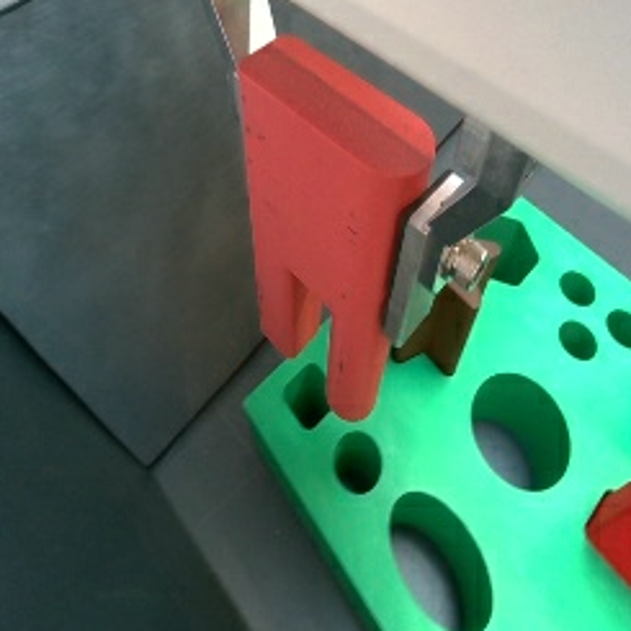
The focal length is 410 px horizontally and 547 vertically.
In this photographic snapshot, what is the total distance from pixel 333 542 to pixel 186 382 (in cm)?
13.3

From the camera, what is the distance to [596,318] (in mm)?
253

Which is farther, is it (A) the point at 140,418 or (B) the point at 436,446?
(A) the point at 140,418

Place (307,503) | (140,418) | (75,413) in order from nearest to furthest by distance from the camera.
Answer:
(307,503) < (75,413) < (140,418)

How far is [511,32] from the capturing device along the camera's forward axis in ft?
0.203

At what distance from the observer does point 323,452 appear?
22.0 centimetres

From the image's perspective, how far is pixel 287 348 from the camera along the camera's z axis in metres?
0.196

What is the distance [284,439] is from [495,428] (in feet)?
0.484

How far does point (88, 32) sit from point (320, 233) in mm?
203

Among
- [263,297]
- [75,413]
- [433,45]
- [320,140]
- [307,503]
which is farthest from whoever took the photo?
[75,413]

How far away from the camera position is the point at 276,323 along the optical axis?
190mm

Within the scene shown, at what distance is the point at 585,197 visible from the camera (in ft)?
1.214

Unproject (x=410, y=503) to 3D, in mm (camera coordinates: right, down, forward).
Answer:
(53, 78, 223)

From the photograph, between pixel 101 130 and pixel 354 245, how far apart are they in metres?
0.198

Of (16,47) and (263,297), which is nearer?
(263,297)

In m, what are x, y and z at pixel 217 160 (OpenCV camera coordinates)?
(-0.069, -0.081, 0.281)

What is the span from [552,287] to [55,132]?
31.4cm

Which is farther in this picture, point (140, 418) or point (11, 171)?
point (140, 418)

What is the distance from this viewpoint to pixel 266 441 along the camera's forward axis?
0.224 m

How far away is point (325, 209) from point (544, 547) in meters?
0.169

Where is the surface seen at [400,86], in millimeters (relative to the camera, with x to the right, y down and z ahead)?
(77, -155, 367)

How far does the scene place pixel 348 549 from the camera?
19.8 cm

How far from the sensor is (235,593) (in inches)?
9.25
